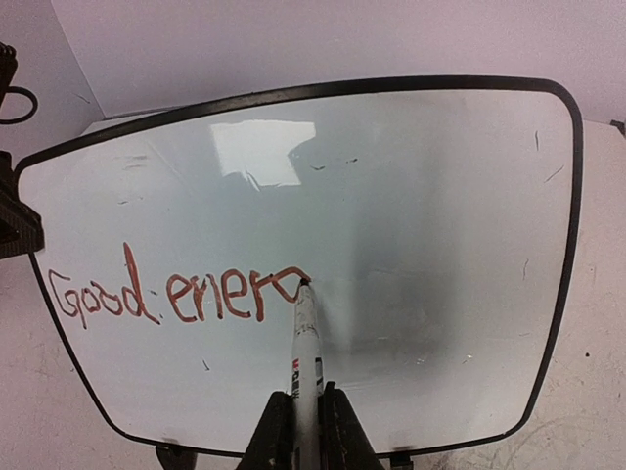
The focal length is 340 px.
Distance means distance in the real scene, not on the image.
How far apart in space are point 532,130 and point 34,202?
9.86 inches

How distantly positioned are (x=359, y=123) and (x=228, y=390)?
0.150 m

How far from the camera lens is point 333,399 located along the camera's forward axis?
8.4 cm

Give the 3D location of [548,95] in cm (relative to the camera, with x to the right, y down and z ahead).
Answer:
(10.1, -5.9, 10.7)

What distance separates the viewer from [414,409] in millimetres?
162

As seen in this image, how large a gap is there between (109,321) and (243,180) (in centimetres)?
11.6

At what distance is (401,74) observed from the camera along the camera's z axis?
519mm

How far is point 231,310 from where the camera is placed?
0.503 ft

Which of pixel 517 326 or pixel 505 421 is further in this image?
pixel 505 421

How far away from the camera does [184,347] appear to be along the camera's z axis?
0.539ft

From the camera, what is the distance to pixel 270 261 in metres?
0.144

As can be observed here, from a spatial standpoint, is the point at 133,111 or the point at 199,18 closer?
the point at 199,18

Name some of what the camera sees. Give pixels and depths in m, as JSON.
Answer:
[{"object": "white marker", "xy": [308, 344], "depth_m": 0.111}]

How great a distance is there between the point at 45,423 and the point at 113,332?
216mm

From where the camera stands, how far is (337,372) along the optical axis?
0.520ft

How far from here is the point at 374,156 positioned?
4.92 inches

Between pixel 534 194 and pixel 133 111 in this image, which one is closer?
pixel 534 194

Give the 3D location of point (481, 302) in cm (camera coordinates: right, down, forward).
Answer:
(8.1, 3.0, 13.9)
